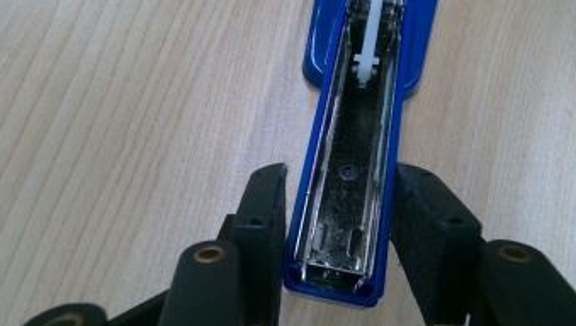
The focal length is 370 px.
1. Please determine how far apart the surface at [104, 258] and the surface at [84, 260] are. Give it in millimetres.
Estimated: 8 mm.
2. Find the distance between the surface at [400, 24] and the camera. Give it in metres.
Depth: 0.12 m.
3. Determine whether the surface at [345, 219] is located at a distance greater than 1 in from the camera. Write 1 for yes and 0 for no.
1
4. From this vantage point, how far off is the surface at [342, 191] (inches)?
The camera is 4 in from the surface at [342, 191].
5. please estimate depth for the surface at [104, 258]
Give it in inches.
6 in or so.
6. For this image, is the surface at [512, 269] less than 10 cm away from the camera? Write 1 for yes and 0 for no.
1
